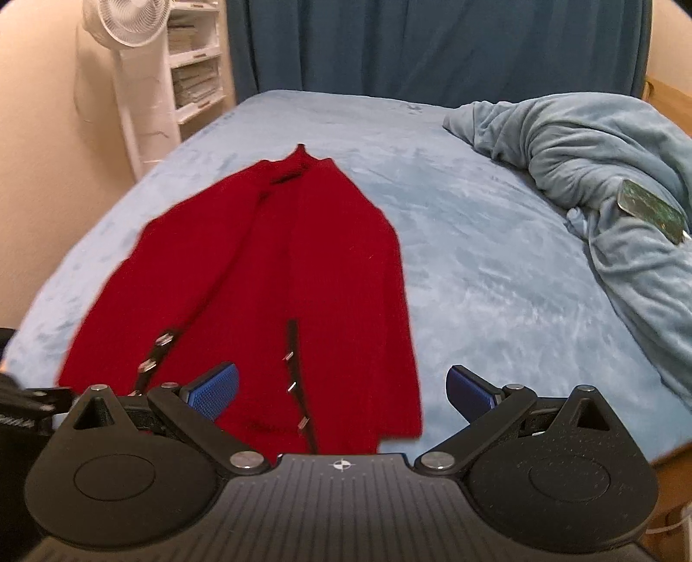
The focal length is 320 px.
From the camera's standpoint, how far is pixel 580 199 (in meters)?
0.575

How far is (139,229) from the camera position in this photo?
0.498 meters

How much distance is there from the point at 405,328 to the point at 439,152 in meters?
0.667

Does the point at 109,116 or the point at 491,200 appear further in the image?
the point at 109,116

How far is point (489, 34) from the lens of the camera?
95.9cm

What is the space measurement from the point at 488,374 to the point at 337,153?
0.646 metres

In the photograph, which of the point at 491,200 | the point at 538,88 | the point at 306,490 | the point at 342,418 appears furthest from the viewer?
the point at 538,88

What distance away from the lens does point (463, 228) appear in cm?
55.6

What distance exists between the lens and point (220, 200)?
1.676ft

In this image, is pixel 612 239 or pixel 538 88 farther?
pixel 538 88

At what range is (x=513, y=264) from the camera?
488mm

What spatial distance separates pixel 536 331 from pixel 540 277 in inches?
5.17

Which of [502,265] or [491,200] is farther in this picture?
[491,200]

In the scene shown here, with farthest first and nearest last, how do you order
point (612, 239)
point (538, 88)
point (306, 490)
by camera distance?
point (538, 88) > point (612, 239) > point (306, 490)

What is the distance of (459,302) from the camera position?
16.57 inches

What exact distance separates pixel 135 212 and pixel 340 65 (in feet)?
3.768

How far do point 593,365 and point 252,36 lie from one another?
5.375 feet

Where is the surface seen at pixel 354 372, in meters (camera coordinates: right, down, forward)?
(0.011, 0.079, 0.305)

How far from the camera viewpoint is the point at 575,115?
0.524 meters

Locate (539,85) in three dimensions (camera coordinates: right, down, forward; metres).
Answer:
(0.901, -0.934, 1.053)

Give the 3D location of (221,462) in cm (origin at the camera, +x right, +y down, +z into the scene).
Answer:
(-2.5, 3.5, 5.5)

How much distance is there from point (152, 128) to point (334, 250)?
1.059 meters

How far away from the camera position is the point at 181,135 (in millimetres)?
1057
